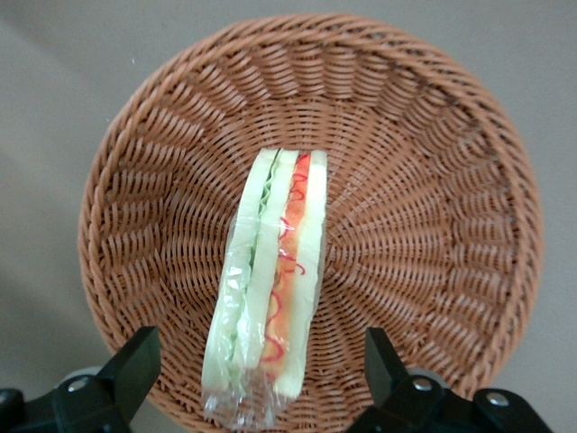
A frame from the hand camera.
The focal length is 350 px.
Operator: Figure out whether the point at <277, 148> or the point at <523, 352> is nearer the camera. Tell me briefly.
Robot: Closer: the point at <277, 148>
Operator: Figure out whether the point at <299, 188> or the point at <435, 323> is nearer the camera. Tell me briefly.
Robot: Closer: the point at <299, 188>
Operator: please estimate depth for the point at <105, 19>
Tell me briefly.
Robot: I'd say 0.251 m.
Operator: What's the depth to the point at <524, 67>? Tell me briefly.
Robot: I'd estimate 0.251 m.
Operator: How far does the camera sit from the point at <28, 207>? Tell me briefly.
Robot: The camera is 0.274 m from the point at <28, 207>.
